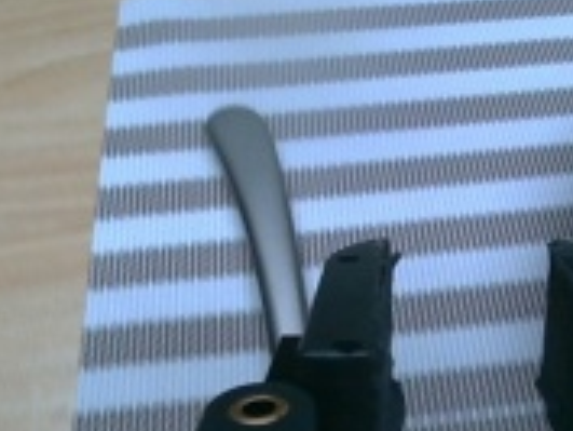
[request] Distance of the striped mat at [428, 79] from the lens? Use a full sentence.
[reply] The estimated depth of the striped mat at [428, 79] from the camera is 0.223m.
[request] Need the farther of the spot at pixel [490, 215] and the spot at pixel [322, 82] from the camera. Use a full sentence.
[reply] Between the spot at pixel [490, 215] and the spot at pixel [322, 82], the more distant from the lens is the spot at pixel [322, 82].
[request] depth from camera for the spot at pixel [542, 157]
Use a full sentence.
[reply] From the viewpoint of this photo, the spot at pixel [542, 157] is 0.201m away.
